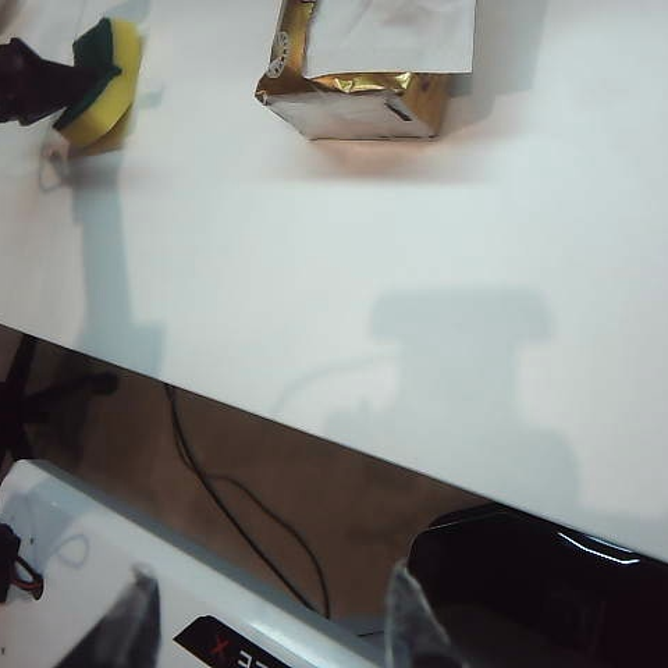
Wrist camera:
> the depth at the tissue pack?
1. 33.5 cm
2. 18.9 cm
1.
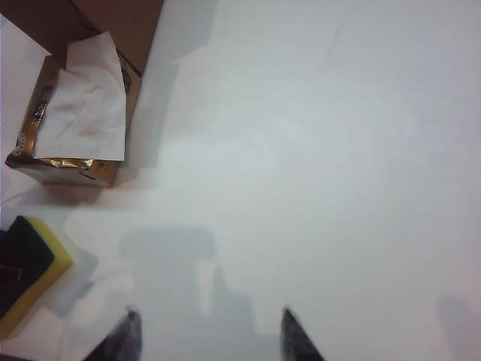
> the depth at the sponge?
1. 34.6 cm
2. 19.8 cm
1.
